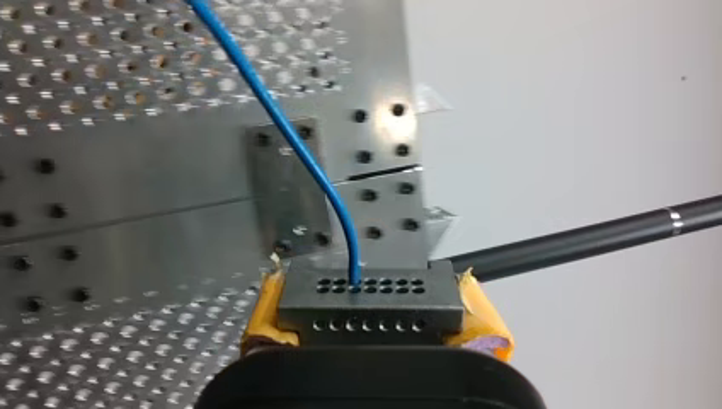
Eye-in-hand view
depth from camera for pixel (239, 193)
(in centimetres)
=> 36.8 cm
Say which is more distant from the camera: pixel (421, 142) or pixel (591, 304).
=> Pixel (591, 304)
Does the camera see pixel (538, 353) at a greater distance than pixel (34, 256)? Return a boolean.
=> True
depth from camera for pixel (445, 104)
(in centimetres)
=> 41.2 cm
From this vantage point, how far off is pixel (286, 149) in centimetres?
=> 36.4 cm
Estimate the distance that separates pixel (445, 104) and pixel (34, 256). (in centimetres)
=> 31.6 cm
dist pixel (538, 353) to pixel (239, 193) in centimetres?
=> 31.8 cm
